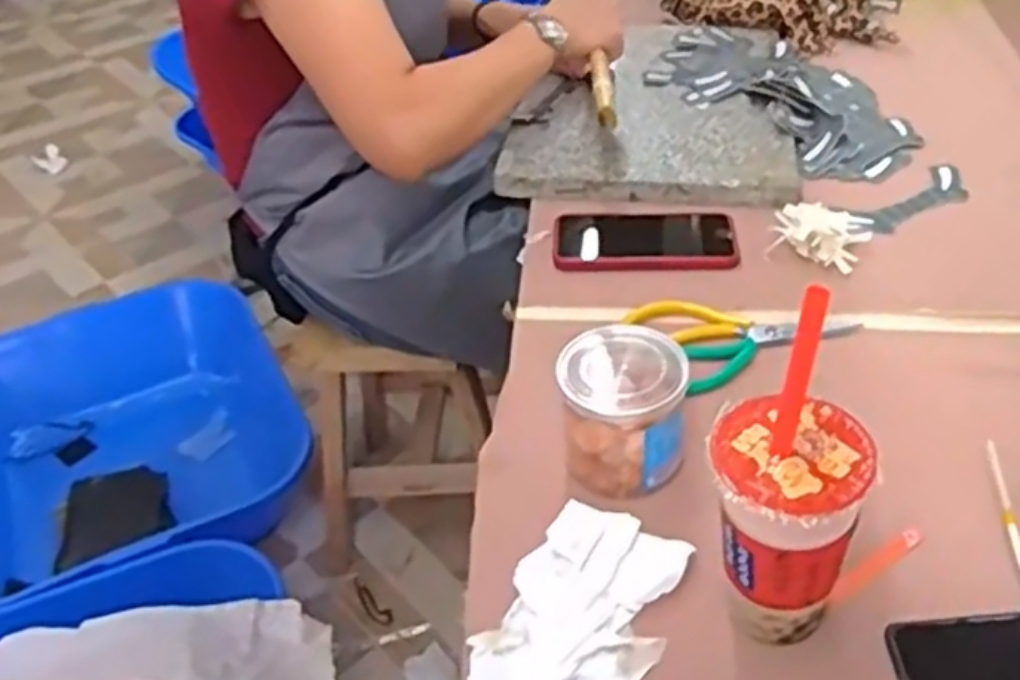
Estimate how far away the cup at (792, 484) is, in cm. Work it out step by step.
Endpoints: (816, 284), (766, 642)
Real size ≈ 19.3 cm
Apparent size = √((816 - 766)² + (642 - 284)²) = 361 px
Focal length ≈ 960 px
Depth = focal length × real size / apparent size = 960 × 19.3 / 361 = 51.3 cm
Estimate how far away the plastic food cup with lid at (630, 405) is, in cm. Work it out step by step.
Endpoints: (621, 323), (621, 509)
Real size ≈ 12.5 cm
Apparent size = 509 - 323 = 186 px
Depth = focal length × real size / apparent size = 960 × 12.5 / 186 = 64.5 cm
